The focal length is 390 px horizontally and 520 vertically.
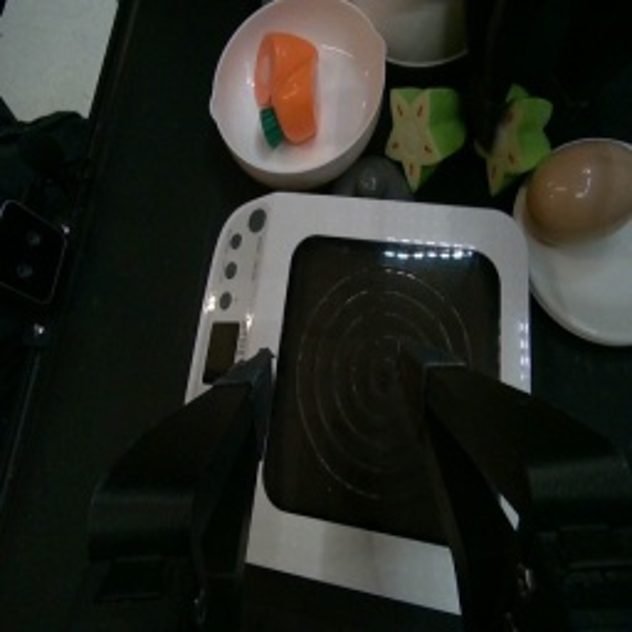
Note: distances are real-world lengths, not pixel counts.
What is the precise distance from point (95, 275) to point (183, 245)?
0.212 feet

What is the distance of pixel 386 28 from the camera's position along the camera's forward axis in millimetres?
259

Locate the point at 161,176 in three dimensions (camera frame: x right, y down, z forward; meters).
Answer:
(-0.114, -0.075, 0.281)

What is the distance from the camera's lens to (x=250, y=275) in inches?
8.81

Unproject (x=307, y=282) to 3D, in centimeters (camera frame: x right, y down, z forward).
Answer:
(-0.6, -1.3, 21.7)

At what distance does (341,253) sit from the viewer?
8.63 inches

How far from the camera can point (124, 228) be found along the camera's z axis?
27.3 cm

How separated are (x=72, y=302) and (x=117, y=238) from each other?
0.044m

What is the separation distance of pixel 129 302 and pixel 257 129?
0.125 m

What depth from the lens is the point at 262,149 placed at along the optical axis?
26.9 cm

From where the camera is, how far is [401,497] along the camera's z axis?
18.0 cm

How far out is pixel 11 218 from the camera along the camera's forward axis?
24.2 cm

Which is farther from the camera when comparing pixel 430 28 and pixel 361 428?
pixel 430 28

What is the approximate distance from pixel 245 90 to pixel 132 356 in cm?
15.7

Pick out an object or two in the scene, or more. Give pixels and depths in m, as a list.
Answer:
- white scale (374, 309): 0.209 m

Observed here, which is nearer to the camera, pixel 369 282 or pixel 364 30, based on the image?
pixel 369 282

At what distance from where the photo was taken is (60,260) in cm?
26.5
